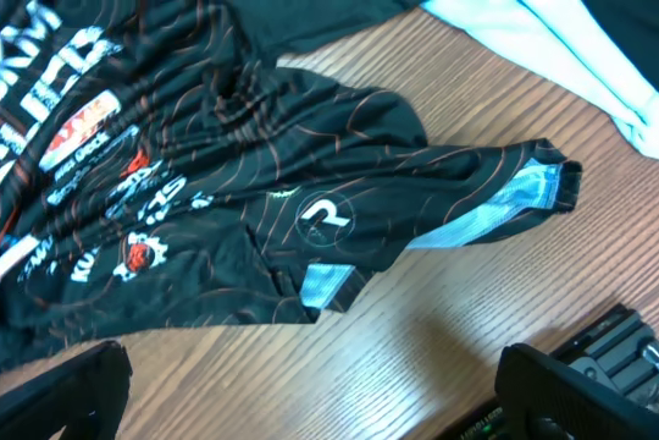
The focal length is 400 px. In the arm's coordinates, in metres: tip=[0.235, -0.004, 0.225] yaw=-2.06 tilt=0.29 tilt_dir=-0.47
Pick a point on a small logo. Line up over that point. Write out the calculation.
Small logo: pixel (325, 209)
Spot straight below the gripper: (315, 226)
Offset right in the image ≈ 0.007 m
Offset up in the image ≈ 0.013 m
Image right, in the arm's axes = (cos(yaw), sin(yaw)) = (cos(-2.06), sin(-2.06)) = (-0.470, -0.883)
Image up, in the arm's axes = (-sin(yaw), cos(yaw)) = (0.883, -0.470)
Move = offset right · image right + offset up · image up = 0.007 · (-0.470, -0.883) + 0.013 · (0.883, -0.470) = (0.008, -0.012) m
New position = tip + move = (0.235, -0.004) + (0.008, -0.012) = (0.243, -0.016) m
Distance to move = √(0.008² + (-0.012)²) = 0.014 m
Lined up before moving (within 0.02 m)? 0.014 < 0.02, so yes
